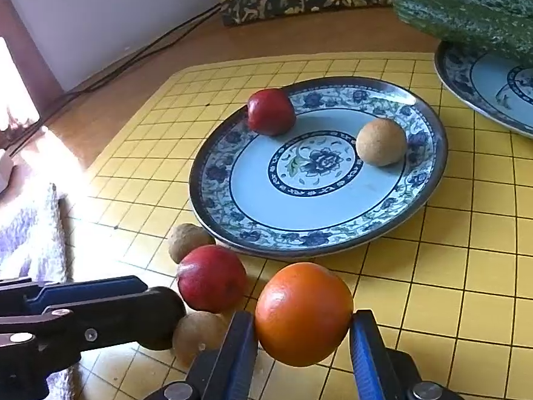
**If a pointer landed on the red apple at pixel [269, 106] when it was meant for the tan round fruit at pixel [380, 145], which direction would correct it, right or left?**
right

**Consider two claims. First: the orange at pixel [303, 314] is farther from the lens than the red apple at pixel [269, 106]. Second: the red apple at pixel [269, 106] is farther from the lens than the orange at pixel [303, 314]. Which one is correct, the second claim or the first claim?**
the second claim

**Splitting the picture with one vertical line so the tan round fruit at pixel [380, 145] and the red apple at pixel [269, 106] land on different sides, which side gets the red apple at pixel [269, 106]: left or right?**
left

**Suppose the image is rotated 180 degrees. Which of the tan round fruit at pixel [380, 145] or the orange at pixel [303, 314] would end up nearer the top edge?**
the orange

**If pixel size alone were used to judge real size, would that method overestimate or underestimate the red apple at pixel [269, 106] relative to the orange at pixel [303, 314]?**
underestimate

